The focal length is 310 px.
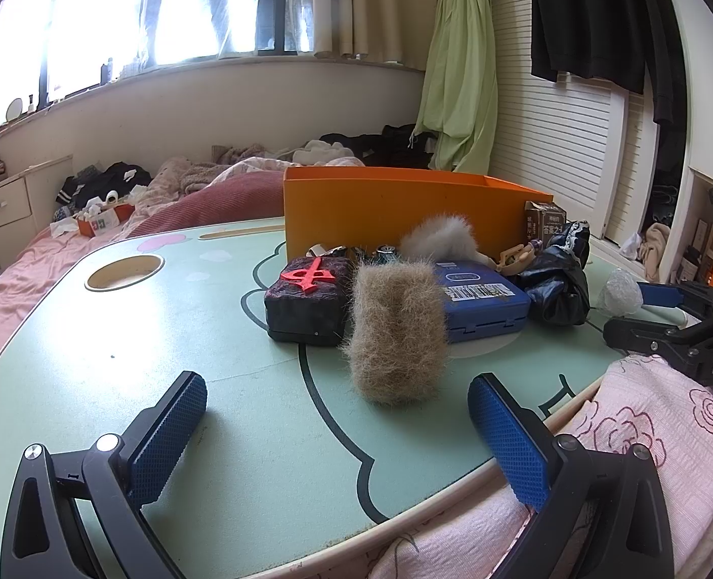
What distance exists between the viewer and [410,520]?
0.071 meters

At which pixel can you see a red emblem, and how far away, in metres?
(309,282), 0.145 metres

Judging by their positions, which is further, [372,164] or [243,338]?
[372,164]

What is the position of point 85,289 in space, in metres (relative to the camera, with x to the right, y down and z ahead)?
(-0.221, 0.000, 0.184)

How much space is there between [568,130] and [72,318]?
114.3cm

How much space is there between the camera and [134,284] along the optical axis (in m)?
0.195

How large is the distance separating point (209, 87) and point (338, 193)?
133.7cm

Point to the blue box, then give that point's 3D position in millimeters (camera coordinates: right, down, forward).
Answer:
(479, 302), at (62, 7, 148)

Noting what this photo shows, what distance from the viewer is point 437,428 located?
0.104 m

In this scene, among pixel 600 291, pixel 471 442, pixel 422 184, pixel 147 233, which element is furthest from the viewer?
pixel 147 233

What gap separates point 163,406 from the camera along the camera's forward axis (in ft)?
0.249

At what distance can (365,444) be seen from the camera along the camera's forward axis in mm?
98

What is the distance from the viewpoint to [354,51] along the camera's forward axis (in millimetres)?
1044

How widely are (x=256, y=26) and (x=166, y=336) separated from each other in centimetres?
160.7

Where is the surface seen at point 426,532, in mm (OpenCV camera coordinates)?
(22, 71, 69)

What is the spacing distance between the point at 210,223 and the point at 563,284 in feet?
1.225

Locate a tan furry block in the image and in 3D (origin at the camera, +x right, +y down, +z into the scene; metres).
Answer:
[396,332], at (0.014, 0.015, 0.106)

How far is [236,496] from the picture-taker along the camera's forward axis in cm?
7.5

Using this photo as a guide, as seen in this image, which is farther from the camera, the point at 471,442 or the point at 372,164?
the point at 372,164

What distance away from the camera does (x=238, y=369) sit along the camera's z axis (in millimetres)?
128
